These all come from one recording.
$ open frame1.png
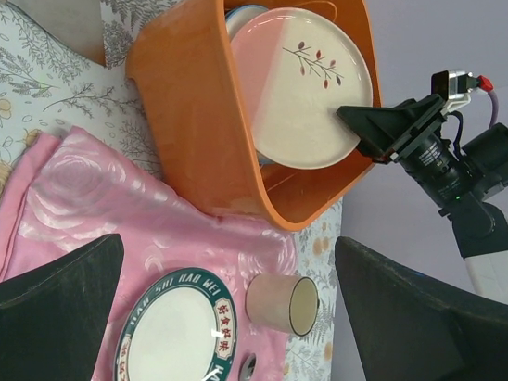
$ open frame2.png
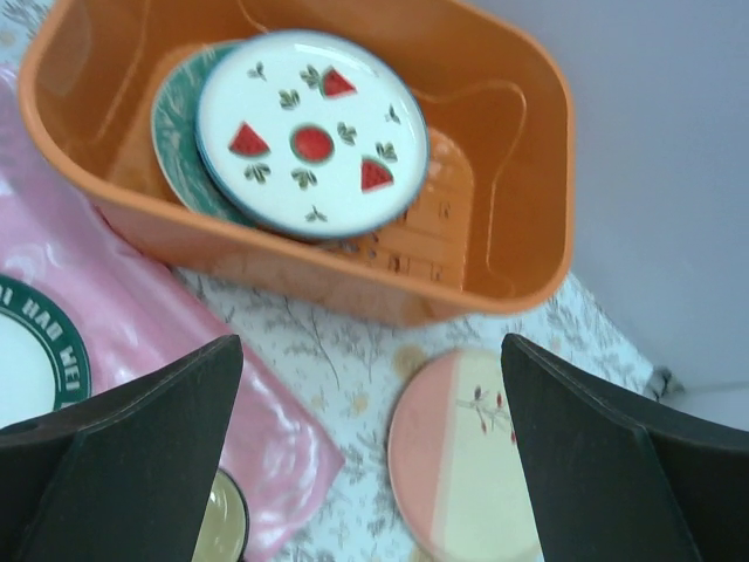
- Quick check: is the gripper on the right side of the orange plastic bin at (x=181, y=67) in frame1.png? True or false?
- true
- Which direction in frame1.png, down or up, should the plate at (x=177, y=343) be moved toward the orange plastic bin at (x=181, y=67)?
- up
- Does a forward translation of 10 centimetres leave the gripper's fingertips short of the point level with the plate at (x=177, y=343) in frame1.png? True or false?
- false
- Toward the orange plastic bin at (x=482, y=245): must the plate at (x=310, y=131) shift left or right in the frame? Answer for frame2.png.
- right
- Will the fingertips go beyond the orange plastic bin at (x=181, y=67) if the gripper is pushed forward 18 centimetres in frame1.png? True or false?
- false
